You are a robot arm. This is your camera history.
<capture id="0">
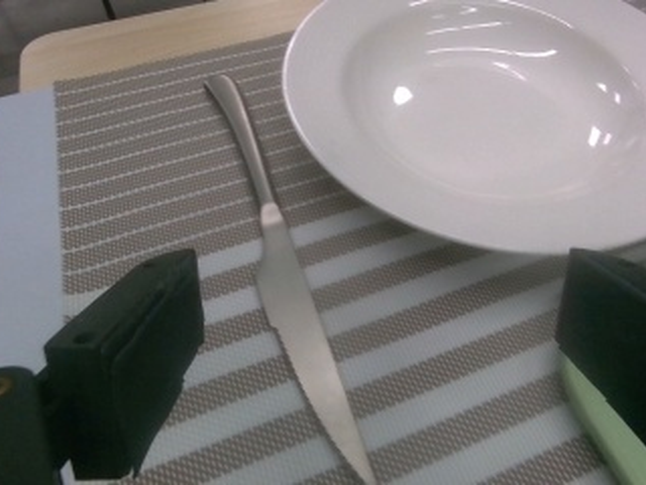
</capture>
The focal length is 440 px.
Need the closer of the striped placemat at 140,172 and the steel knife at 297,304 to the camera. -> the steel knife
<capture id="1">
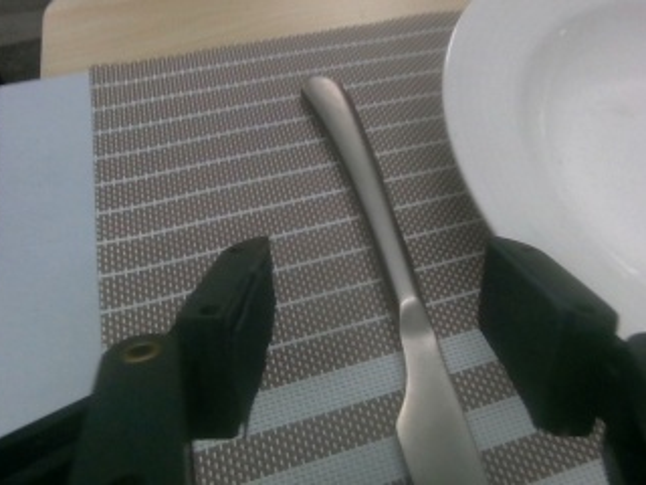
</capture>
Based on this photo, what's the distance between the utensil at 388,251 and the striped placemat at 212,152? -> about 3.1 in
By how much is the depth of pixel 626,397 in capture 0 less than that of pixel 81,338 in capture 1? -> 2.6 in
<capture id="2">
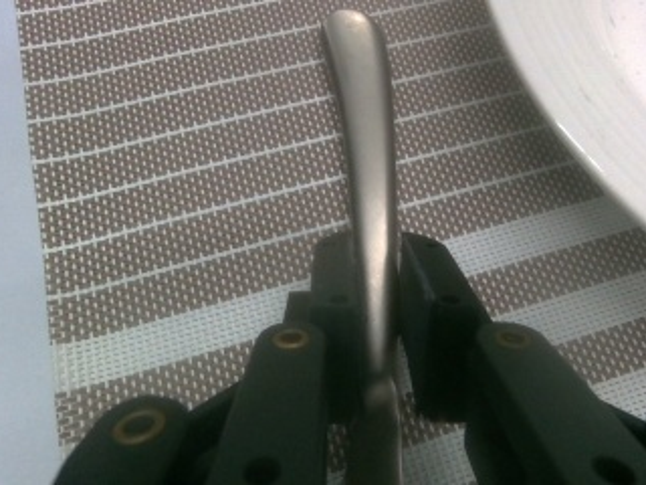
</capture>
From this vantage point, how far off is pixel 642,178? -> about 3.4 in
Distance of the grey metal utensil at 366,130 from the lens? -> about 4.4 in
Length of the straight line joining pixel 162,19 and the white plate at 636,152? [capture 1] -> about 9.1 in
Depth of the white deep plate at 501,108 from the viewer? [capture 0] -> about 9.4 in
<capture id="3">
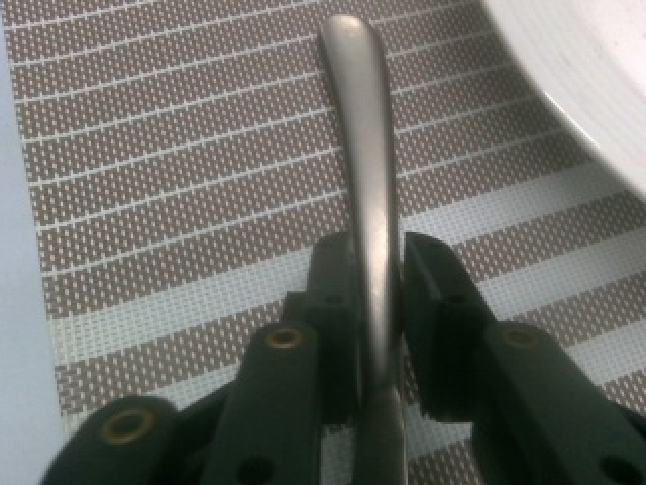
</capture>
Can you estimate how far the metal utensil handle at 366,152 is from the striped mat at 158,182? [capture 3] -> about 2.2 in
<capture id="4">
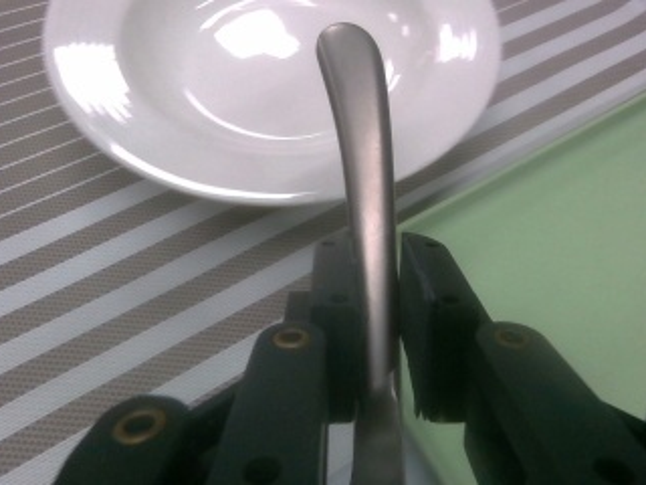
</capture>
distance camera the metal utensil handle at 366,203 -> about 3.8 in
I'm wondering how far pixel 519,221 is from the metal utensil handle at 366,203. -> about 5.2 in
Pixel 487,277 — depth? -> about 7.4 in
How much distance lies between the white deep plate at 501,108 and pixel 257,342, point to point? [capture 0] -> about 7.1 in
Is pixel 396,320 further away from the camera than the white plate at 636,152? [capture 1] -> no
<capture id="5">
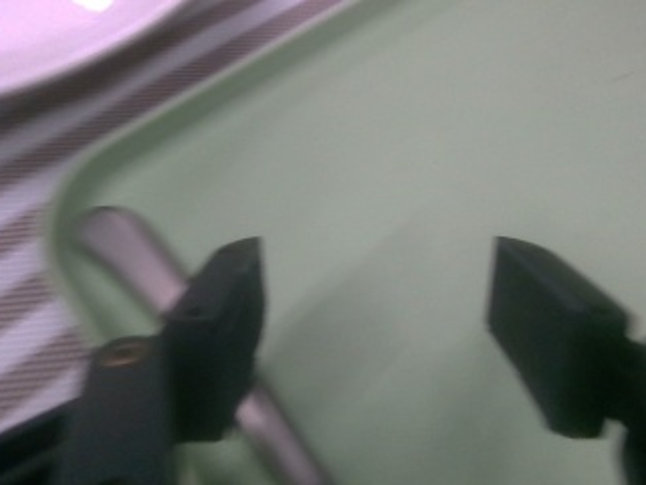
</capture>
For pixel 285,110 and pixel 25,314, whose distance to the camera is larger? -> pixel 285,110
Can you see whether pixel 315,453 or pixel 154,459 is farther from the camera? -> pixel 315,453
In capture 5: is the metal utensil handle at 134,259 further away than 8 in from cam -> no
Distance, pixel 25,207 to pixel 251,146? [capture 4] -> about 4.1 in
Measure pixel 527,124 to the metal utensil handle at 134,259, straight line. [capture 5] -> about 5.9 in
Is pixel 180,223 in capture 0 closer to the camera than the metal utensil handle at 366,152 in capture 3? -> no
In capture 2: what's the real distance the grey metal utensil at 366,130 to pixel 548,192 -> about 2.1 in
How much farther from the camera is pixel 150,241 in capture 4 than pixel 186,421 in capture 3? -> 5.1 in
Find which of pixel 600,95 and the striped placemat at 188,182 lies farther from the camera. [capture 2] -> the striped placemat at 188,182
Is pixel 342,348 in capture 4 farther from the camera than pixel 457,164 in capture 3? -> no
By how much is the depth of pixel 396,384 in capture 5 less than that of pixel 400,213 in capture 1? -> 1.4 in
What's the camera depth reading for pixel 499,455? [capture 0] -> about 6.1 in
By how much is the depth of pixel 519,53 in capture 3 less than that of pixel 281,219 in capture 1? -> 2.6 in
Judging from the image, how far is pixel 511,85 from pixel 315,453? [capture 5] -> about 6.0 in
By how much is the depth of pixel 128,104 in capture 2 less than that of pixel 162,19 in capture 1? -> 4.2 in
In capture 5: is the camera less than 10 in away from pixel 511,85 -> yes
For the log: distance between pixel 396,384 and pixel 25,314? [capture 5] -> about 4.4 in
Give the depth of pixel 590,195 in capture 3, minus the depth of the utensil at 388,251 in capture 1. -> -1.2 in
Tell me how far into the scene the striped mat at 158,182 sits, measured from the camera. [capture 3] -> about 4.7 in
